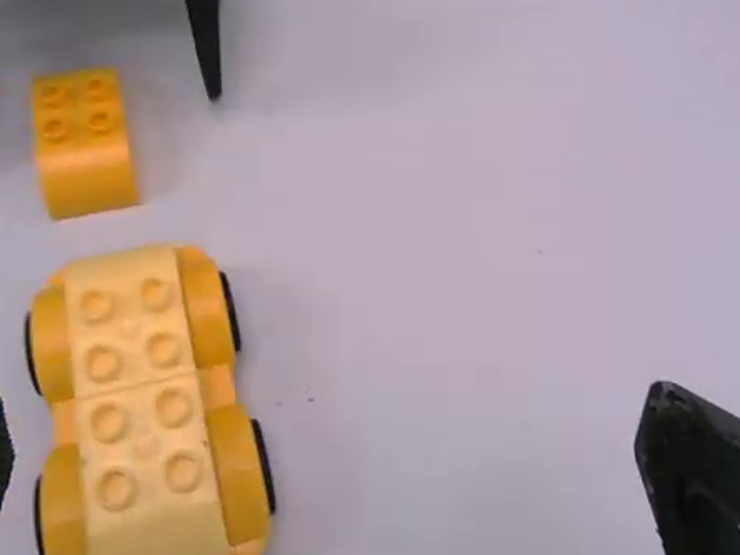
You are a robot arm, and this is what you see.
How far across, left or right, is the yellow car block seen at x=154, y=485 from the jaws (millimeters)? Left by 41 mm.
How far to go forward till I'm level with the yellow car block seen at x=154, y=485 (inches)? ~1.6 in.
